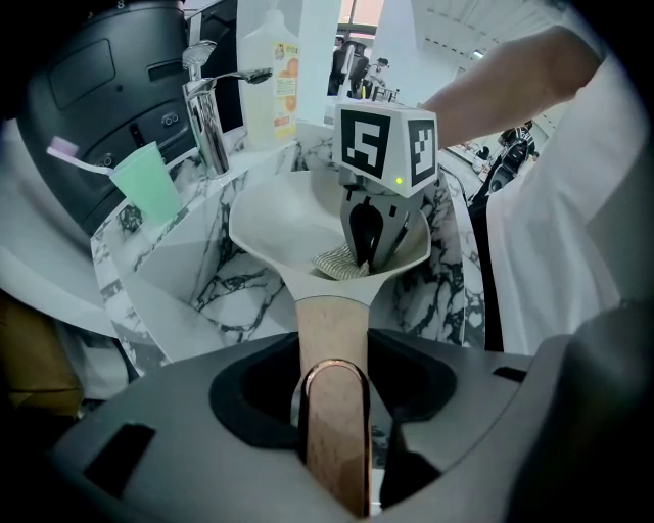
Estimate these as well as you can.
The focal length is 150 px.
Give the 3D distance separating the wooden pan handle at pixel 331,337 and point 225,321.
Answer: ~0.23 m
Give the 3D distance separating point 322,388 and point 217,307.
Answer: ~0.26 m
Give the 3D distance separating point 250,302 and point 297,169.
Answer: ~0.33 m
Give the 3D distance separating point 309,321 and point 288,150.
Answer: ~0.35 m
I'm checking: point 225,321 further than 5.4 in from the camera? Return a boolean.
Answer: True
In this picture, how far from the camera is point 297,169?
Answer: ~0.36 m
